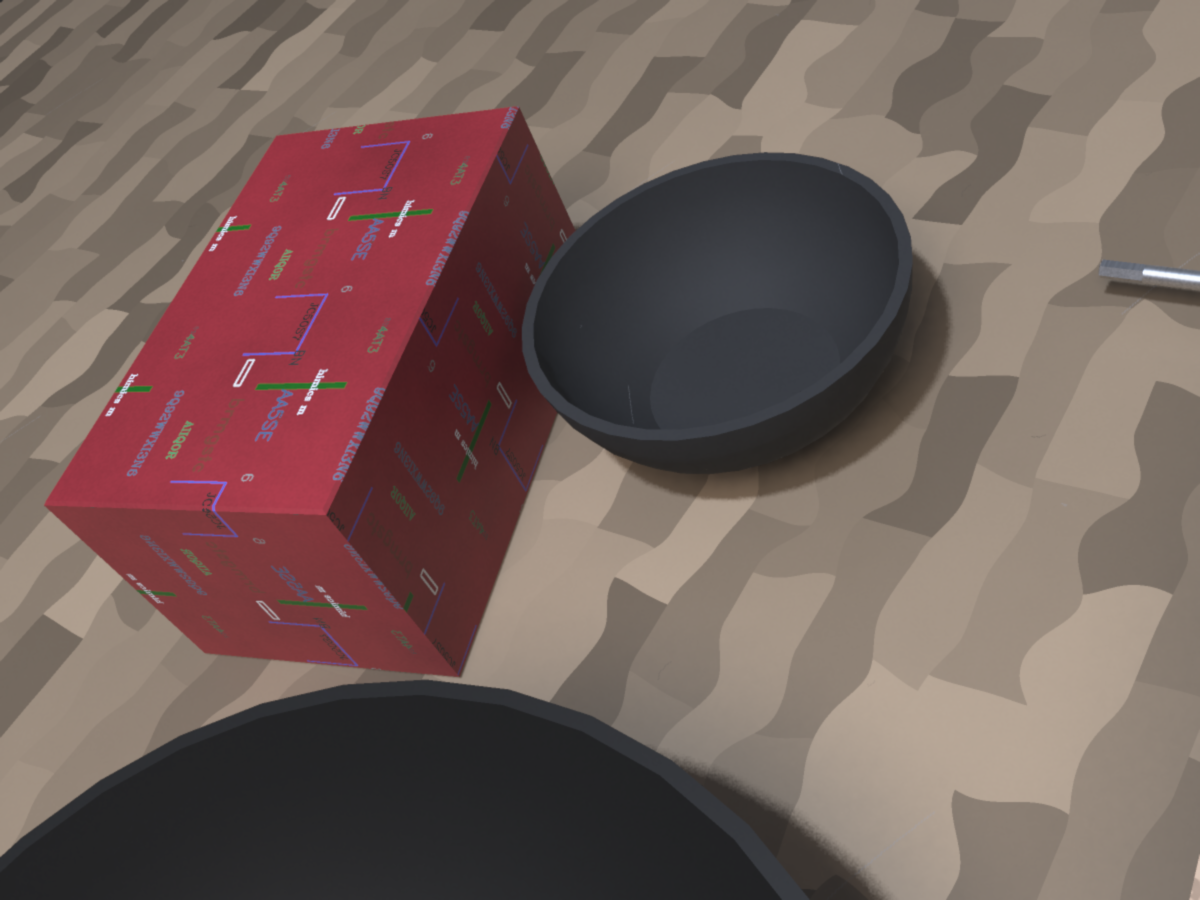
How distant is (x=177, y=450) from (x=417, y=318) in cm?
6.0

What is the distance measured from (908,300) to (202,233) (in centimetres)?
28.7

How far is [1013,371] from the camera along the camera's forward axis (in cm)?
30.1

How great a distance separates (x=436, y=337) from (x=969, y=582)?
12.9 centimetres

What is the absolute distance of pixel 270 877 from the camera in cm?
24.2

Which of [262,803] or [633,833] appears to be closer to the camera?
[633,833]

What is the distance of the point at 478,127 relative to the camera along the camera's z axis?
32.0 cm

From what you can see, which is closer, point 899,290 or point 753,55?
point 899,290

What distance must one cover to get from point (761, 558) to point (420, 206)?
118 millimetres

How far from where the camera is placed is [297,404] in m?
0.273

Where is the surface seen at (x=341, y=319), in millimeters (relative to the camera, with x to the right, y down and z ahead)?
(-59, -30, 288)

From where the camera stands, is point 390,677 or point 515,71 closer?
point 390,677

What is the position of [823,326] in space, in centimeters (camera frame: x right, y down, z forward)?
(5.7, -3.2, 32.5)

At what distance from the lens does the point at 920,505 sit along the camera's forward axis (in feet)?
0.936

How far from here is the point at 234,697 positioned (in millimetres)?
317

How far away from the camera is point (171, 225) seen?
0.476 m

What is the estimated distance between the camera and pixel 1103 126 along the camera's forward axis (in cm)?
34.3
